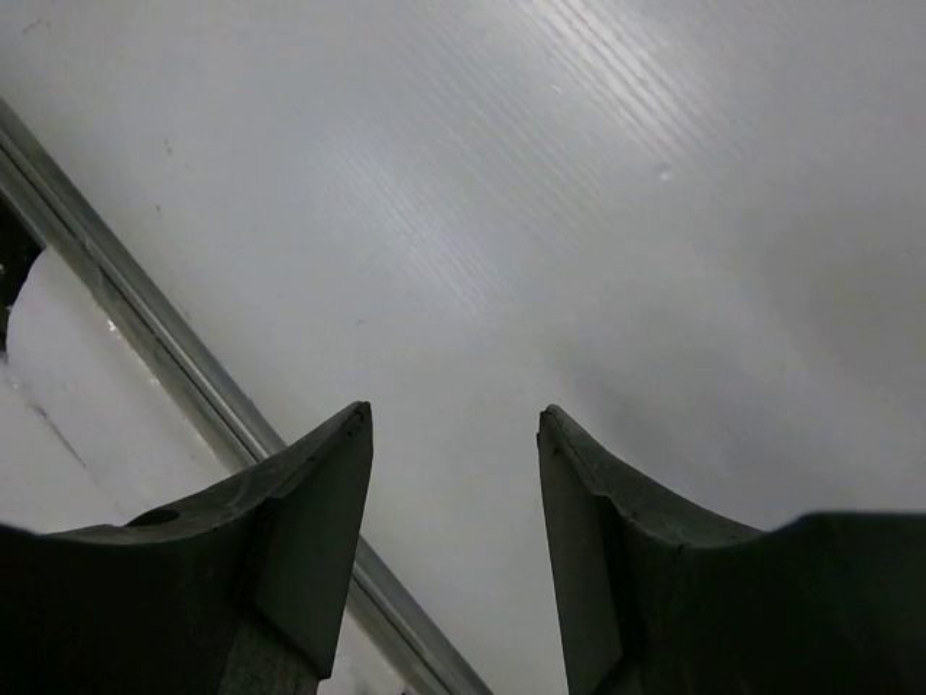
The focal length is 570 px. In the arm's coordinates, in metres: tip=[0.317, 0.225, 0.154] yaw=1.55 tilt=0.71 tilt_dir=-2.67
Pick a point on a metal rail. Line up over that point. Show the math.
Metal rail: at (36, 188)
Going straight down, the gripper lands at: (574, 315)
Error right in the image ~ -0.396 m
Error up in the image ~ 0.061 m
Image right, in the arm's axes = (cos(yaw), sin(yaw)) = (cos(1.55), sin(1.55)) = (0.021, 1.000)
Image up, in the arm's axes = (-sin(yaw), cos(yaw)) = (-1.000, 0.021)
Move = error right * image right + error up * image up = -0.396 * (0.021, 1.000) + 0.061 * (-1.000, 0.021) = (-0.069, -0.395) m
New position = tip + move = (0.317, 0.225) + (-0.069, -0.395) = (0.248, -0.170) m
Distance to move = sqrt((-0.069)**2 + (-0.395)**2) = 0.401 m
Lined up before moving (within 0.02 m)? 0.401 >= 0.02, so no
